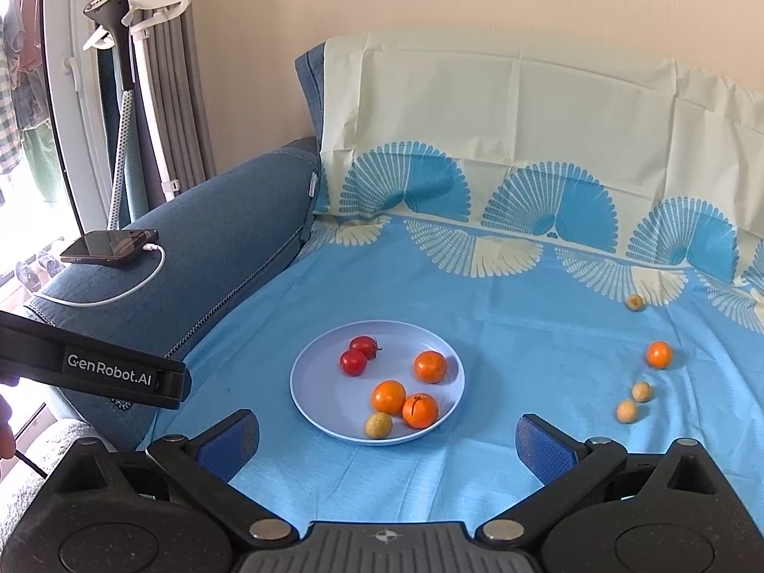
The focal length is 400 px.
For the pale blue plate, the width is 19.8 cm.
In this photo, of the garment steamer pole and the phone, the more distant one is the garment steamer pole.
A string stretched from the blue sofa armrest near (223, 243) to the pale blue plate near (313, 396) would measure 27.8 cm.
Seen from the camera, the pale blue plate lies at a depth of 43.8 cm.
